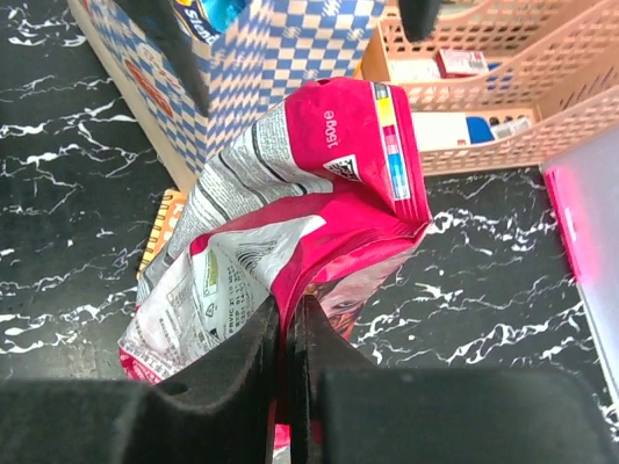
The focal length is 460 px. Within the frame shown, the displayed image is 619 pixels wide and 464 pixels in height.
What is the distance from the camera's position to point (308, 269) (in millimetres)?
136

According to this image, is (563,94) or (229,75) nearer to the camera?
(229,75)

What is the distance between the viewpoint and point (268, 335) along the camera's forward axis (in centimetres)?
10.5

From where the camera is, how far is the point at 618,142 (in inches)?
21.48

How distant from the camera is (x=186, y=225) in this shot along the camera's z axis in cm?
23.7

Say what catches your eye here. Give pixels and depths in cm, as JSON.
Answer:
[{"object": "peach perforated file rack", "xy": [522, 73], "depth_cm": 53.6}, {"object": "magenta-silver snack packet", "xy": [289, 201], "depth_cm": 19.6}, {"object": "paper bag", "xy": [289, 38], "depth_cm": 33.0}]

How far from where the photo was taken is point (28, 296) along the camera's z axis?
452 millimetres

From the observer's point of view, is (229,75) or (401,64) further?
(401,64)

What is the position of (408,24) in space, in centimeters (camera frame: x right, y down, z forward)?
(4.1, -8.5, 19.0)

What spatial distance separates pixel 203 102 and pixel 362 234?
0.08 metres

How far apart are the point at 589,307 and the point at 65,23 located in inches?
29.08

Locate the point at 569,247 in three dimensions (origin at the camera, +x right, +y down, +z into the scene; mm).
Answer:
(351, 21, 609)

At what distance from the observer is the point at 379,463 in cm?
3.3

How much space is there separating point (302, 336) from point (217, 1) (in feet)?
1.64

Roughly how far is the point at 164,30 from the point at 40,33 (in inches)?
19.01

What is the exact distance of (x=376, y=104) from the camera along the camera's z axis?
17.9 centimetres

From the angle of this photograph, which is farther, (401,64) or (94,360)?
(401,64)

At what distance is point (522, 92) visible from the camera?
0.59 metres
